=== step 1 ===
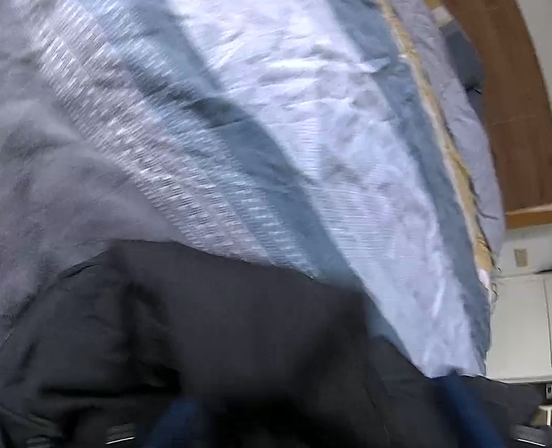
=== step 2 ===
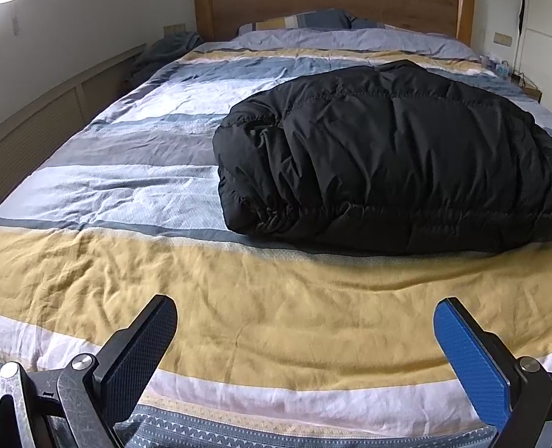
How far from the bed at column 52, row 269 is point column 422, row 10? 2.181 m
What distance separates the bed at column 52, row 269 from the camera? 0.359 m
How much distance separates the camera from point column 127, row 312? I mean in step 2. 0.319 m
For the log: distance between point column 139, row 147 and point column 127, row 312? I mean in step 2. 0.416 m
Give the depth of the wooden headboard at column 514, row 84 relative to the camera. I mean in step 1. 1.042 m
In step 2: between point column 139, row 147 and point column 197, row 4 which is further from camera point column 197, row 4
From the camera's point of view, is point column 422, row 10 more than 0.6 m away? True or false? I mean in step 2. true
